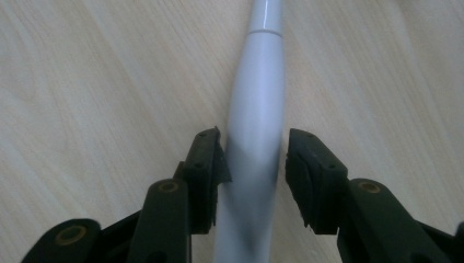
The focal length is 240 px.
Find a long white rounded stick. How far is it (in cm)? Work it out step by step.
Pixel: (245, 205)
Edges: (227, 129), (281, 134)
Span in pixels = sqrt((281 - 227)^2 + (134 - 129)^2) = 54 px
Physical span: about 2.0 cm
Depth = focal length * physical span / span in pixels = 240 * 2.0 / 54 = 8.9 cm
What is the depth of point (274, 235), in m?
0.126
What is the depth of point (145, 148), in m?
0.123
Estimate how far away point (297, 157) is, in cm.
8.6
